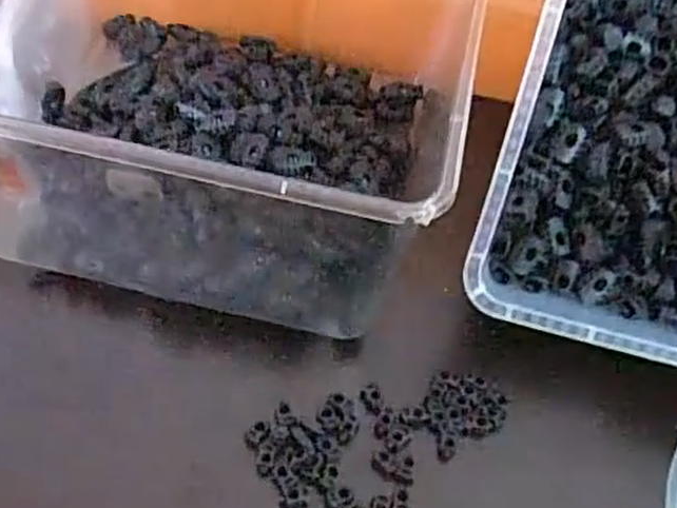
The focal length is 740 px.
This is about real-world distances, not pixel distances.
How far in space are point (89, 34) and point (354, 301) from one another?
1.068 ft

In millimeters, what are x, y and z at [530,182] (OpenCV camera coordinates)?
(103, -37, 419)

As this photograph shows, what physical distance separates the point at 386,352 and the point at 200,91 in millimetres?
211

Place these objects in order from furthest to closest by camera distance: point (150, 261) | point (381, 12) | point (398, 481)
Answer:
point (381, 12) → point (150, 261) → point (398, 481)

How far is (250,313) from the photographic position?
1.427 feet

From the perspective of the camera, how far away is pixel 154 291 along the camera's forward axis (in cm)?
44.3

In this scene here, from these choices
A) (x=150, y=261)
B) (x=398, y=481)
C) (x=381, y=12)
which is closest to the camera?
(x=398, y=481)

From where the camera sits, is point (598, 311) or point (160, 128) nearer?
point (598, 311)

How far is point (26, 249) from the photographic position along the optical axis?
0.445m

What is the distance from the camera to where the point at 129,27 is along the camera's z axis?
0.608 meters

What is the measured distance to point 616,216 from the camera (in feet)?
1.402

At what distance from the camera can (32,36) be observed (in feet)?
1.707

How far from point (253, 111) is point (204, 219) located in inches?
3.24

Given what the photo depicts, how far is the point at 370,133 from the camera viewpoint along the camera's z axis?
530 millimetres

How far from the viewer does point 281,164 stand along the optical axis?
45.2 cm

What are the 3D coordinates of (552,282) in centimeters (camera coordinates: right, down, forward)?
(11.9, 1.8, 42.8)

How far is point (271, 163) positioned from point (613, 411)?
25.2 centimetres

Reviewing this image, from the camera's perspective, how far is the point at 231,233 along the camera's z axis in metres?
0.442

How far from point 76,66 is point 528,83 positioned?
366 millimetres

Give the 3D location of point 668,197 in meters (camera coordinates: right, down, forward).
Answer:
(0.180, -0.029, 0.429)

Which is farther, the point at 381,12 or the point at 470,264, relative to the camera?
the point at 381,12

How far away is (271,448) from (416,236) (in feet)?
0.562
